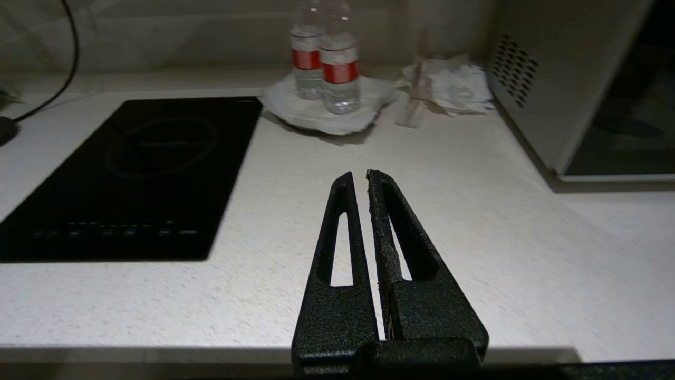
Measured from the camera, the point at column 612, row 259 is 15.4 in away.
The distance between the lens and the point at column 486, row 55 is 28.6 in.
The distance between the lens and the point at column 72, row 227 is 17.8 in.
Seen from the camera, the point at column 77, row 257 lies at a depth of 16.3 in.
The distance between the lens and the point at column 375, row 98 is 24.5 in.
